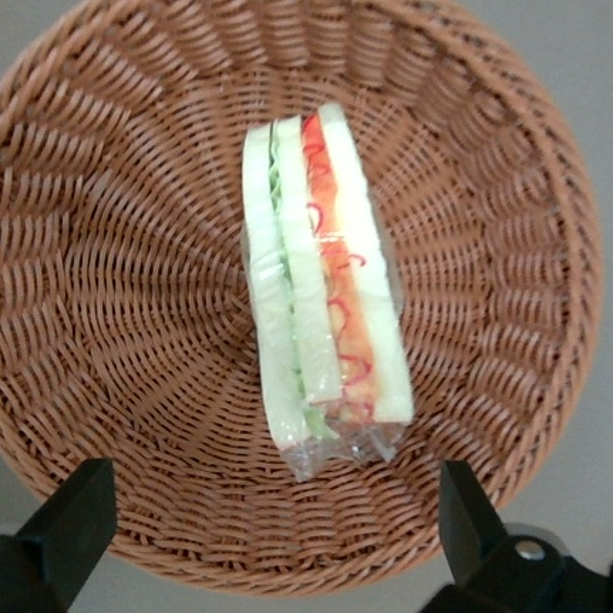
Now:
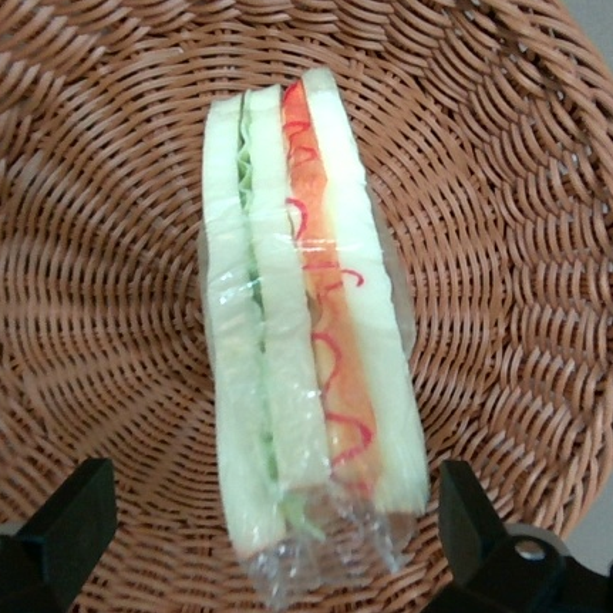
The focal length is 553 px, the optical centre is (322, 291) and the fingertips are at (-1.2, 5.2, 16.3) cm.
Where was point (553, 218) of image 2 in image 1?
[519, 218]
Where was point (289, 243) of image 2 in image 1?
[310, 236]
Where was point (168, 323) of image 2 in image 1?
[210, 306]
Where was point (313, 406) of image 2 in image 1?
[329, 344]
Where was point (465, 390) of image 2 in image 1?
[453, 361]
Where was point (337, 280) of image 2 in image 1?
[346, 262]
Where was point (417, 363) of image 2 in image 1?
[412, 338]
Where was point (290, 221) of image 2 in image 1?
[311, 219]
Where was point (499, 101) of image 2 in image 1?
[473, 127]
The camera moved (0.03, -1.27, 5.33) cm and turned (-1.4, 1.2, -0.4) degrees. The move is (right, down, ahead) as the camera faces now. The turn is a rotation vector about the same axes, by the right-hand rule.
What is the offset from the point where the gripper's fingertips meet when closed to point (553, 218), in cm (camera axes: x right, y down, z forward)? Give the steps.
Same point in image 1: (519, 218)
Lens distortion: small
Without the rotation = (519, 218) rotated by (1.4, -1.2, 0.4) degrees = (507, 206)
Disparity in x = 507 - 553 = -46 px
Pixels from centre = 507 - 322 = 185 px
Depth = (focal length * move right - pixels from centre * move ahead) / disparity = (553 * 0.03 - 185 * 5.33) / (-46) = (16.59 - 986.05) / (-46) = -969.46 / (-46) = 21.1 cm
Right of the camera = (x - centre x) * depth / focal length = (553 - 322) * 21.1 / 553 = 8.8 cm
Down from the camera = (y - centre y) * depth / focal length = (218 - 291) * 21.1 / 553 = -2.8 cm
Offset = (right, down, depth) - fingertips = (8.8, -2.8, 21.1) - (-1.2, 5.2, 16.3) = (10.0, -8.0, 4.8) cm
Between the fingers? no
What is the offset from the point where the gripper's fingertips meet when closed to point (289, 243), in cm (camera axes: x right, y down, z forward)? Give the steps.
Same point in image 1: (310, 236)
Lens distortion: small
Without the rotation = (310, 236) rotated by (1.4, -1.2, 0.4) degrees = (299, 222)
Disparity in y = 222 - 243 = -21 px
Pixels from centre = 222 - 291 = -69 px
Depth = (focal length * move down - pixels from centre * move ahead) / disparity = (553 * (-1.27) - (-69) * 5.33) / (-21) = (-702.31 - (-367.77)) / (-21) = -334.54 / (-21) = 15.9 cm
Right of the camera = (x - centre x) * depth / focal length = (289 - 322) * 15.9 / 553 = -0.9 cm
Down from the camera = (y - centre y) * depth / focal length = (243 - 291) * 15.9 / 553 = -1.4 cm
Offset = (right, down, depth) - fingertips = (-0.9, -1.4, 15.9) - (-1.2, 5.2, 16.3) = (0.3, -6.6, -0.4) cm
Between the fingers? no
